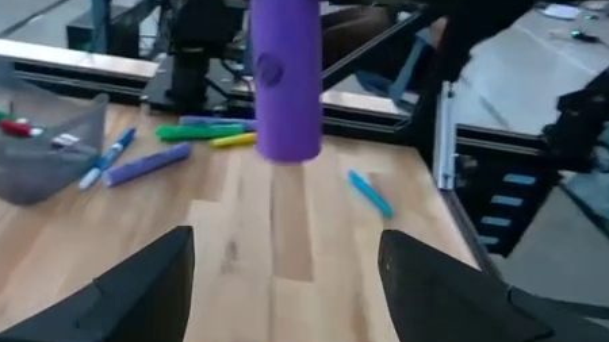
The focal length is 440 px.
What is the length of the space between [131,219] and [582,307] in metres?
1.91

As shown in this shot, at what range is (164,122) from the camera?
0.62 meters

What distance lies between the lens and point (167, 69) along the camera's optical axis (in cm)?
69.0

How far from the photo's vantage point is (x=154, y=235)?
42.3 cm

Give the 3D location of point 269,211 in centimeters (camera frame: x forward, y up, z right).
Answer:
(49.6, -4.6, -4.0)

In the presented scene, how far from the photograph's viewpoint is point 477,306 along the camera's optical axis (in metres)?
0.07

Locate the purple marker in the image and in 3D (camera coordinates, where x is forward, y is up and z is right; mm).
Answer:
[284,43], at (105, 30, -5)

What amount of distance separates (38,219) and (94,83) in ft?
1.01

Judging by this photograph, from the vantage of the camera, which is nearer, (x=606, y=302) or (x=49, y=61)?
(x=49, y=61)

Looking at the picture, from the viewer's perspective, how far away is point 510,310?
0.07m

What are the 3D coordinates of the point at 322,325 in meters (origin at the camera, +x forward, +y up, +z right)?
(0.378, -0.132, 0.015)

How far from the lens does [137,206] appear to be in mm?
455

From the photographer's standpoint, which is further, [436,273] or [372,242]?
[372,242]

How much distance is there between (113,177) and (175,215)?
86 mm

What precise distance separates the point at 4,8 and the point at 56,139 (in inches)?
140.28

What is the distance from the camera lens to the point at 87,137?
461mm

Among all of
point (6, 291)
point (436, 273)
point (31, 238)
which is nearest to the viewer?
point (436, 273)

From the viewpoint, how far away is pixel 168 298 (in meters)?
0.08
